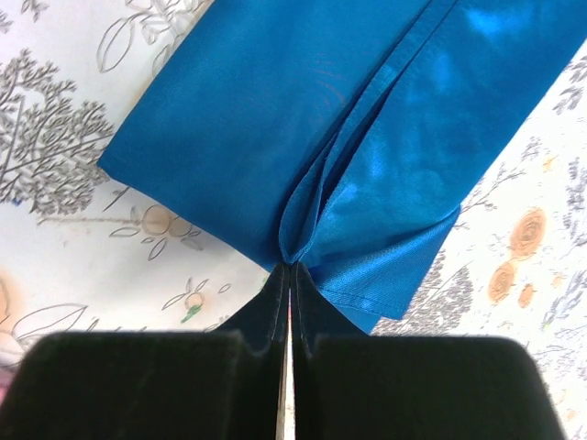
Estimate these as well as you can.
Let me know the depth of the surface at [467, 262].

approximately 9.5 in

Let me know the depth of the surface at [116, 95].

approximately 5.2 in

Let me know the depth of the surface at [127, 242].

approximately 5.8 in

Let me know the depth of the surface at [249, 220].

approximately 6.3 in

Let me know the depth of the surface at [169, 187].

approximately 5.7 in

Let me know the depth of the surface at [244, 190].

approximately 6.1 in

